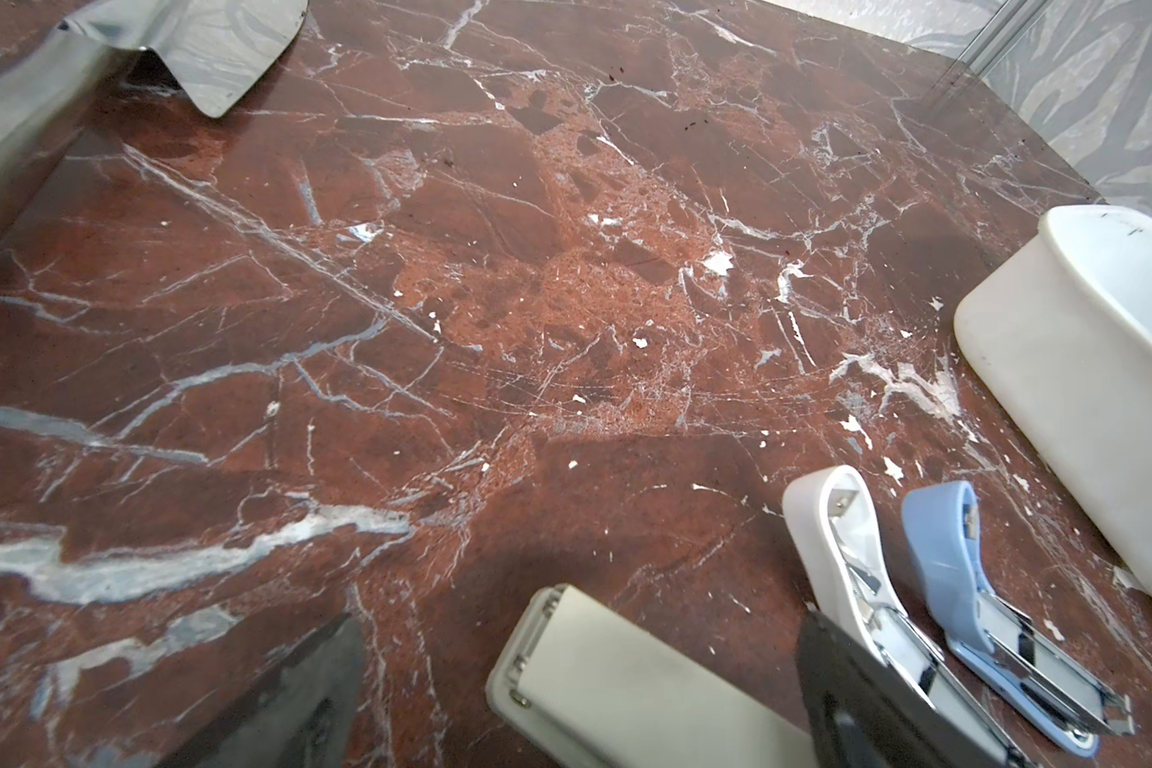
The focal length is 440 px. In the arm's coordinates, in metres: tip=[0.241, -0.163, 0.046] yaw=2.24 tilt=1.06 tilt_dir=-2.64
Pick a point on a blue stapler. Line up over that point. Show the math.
Blue stapler: pixel (1043, 682)
Spot straight below the gripper: (565, 645)
Error right in the image ≈ 0.175 m
Error up in the image ≈ -0.009 m
Image right, in the arm's axes = (cos(yaw), sin(yaw)) = (cos(2.24), sin(2.24)) = (-0.620, 0.784)
Image up, in the arm's axes = (-sin(yaw), cos(yaw)) = (-0.784, -0.620)
Move = error right · image right + error up · image up = 0.175 · (-0.620, 0.784) + (-0.009) · (-0.784, -0.620) = (-0.101, 0.143) m
Target = tip + move = (0.241, -0.163) + (-0.101, 0.143) = (0.140, -0.020) m
Distance to move = √((-0.101)² + 0.143²) = 0.175 m
Lined up to begin with (within 0.02 m)? 0.175 ≥ 0.02, so no
